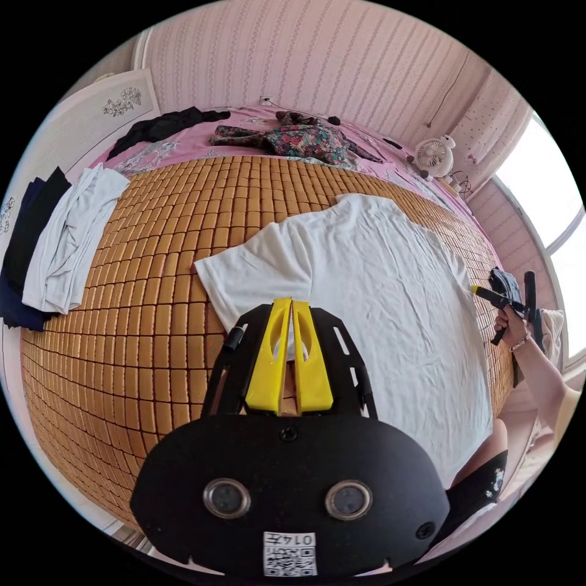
Q: Compare the depth of point [398, 174] and point [176, 414]; which is closer to the camera?
A: Point [176, 414]
Q: Which one is more distant from the lens: point [362, 166] or point [338, 226]?
A: Point [362, 166]
Q: How long would a straight line from point [176, 414] to point [235, 253] be?
A: 202 mm
